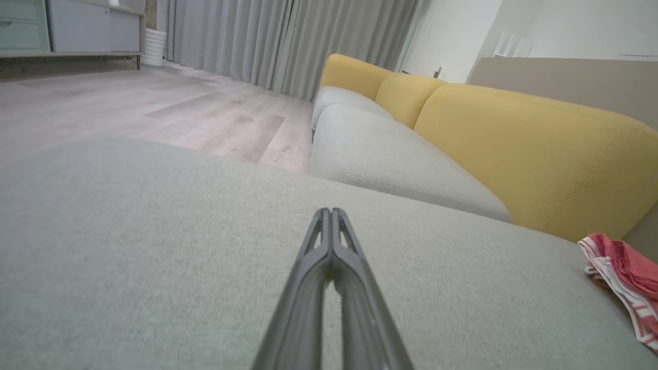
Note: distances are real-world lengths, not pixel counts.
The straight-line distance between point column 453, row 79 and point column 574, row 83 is 3.3 feet.
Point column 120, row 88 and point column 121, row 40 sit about 2.2 feet from each other.
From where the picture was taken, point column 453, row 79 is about 6.2 feet away.
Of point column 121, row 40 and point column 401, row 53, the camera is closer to point column 121, row 40.
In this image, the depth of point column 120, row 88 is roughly 5.6 feet.
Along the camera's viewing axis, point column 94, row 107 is 4.3 feet out.
